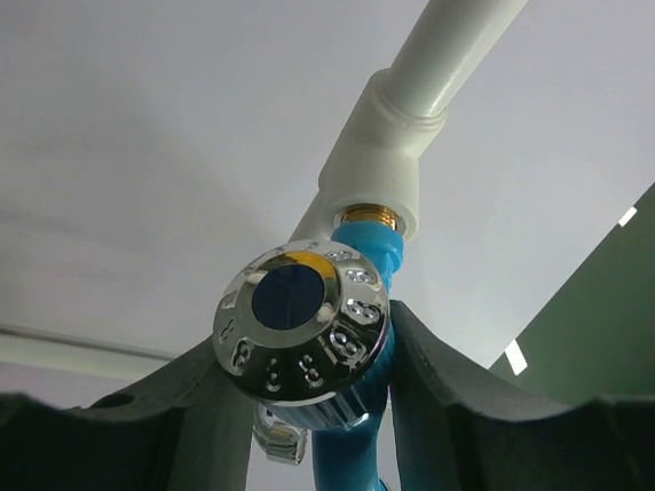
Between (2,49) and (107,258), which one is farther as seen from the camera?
(107,258)

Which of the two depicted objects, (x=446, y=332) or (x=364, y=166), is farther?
(x=446, y=332)

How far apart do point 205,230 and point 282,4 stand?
32.5 centimetres

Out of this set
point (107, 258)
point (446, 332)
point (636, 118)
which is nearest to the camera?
point (636, 118)

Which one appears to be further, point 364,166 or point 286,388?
point 364,166

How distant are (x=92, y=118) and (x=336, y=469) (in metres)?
0.544

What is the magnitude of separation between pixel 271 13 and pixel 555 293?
2.188 ft

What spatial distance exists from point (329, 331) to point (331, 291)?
0.41 inches

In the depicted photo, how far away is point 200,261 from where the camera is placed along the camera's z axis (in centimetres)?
69.2

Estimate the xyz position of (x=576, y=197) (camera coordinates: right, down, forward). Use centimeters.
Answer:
(37.4, -7.2, 66.7)

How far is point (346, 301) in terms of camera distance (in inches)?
4.07

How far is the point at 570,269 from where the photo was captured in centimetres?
76.4

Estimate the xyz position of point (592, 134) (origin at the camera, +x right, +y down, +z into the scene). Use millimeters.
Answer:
(361, -151, 603)

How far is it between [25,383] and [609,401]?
856 mm

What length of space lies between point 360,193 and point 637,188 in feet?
2.240

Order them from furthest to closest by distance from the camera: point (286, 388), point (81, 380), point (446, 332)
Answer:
point (446, 332) → point (81, 380) → point (286, 388)

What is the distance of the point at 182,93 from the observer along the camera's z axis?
528mm

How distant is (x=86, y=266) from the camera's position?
0.675 meters

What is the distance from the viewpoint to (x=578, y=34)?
519 mm

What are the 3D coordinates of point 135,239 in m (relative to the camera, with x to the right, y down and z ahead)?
(-0.282, -0.009, 0.655)

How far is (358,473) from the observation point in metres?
0.124

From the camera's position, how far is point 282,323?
10.1 cm

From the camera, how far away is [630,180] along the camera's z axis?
65.8 centimetres
